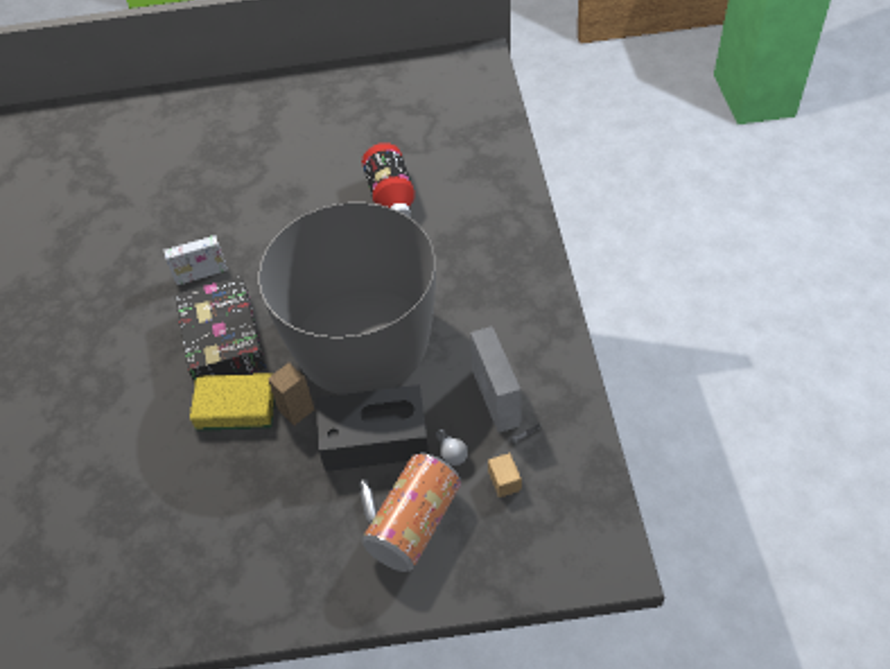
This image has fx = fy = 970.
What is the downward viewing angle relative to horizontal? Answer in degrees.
53
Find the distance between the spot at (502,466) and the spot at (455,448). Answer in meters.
0.061
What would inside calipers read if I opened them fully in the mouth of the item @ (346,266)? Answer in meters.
0.214
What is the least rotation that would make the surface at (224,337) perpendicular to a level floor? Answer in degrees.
90
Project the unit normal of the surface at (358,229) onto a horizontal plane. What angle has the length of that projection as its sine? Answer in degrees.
85
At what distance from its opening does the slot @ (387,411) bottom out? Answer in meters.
0.015
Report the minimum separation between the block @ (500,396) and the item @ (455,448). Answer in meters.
0.048
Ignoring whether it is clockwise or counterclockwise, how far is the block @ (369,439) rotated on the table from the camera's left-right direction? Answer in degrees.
7
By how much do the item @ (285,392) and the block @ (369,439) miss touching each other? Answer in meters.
0.018
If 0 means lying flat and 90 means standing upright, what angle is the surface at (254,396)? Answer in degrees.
0
